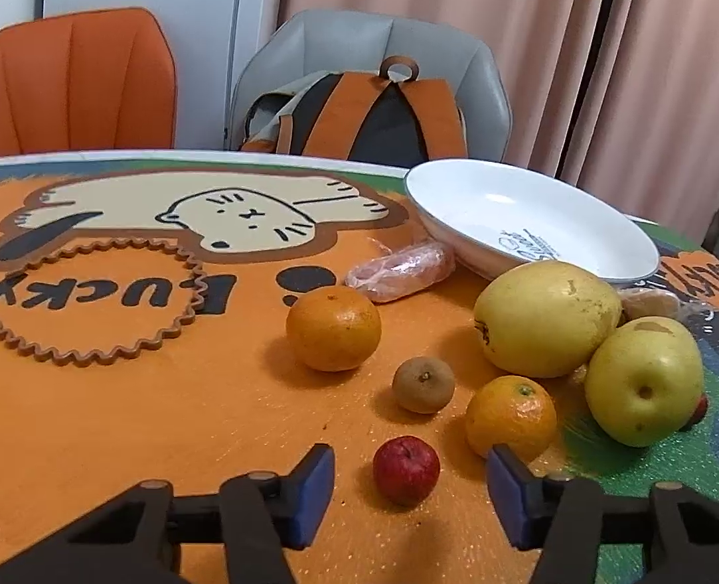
does the spot at <326, 42> sit closer to the lens than the spot at <350, 445> does
Reply YES or NO. NO
What is the Euclidean distance between the spot at <183, 383> and the spot at <326, 42>? I need it in cm. Digits only. 76.7
What is the distance between the camera and the spot at <637, 399>? I need it in cm. Digits only. 18.5
Estimate the true distance between the spot at <350, 445> and the spot at <637, 399>. I need it in cm. Digits only. 12.7
Which has the lower depth value, the spot at <183, 383> or the spot at <328, 118>? spot at <183, 383>
How far away does the spot at <701, 262> sit from the point where this was shot? I need it in cm. Digits only. 45.2
